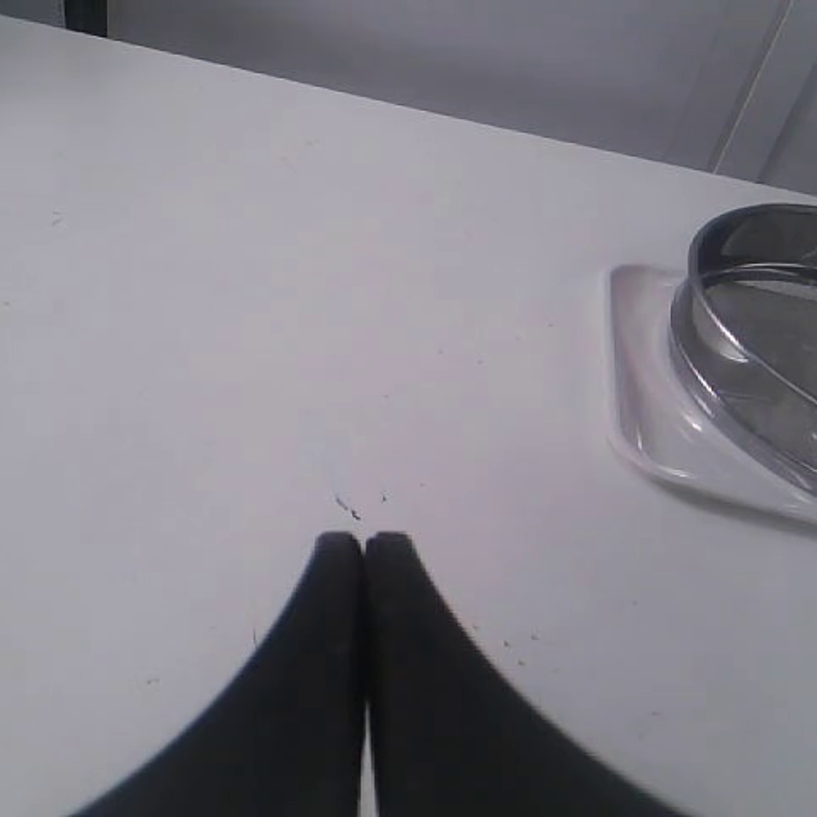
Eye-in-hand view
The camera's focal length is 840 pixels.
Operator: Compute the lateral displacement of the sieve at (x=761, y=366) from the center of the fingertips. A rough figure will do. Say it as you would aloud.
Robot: Seven inches to the right.
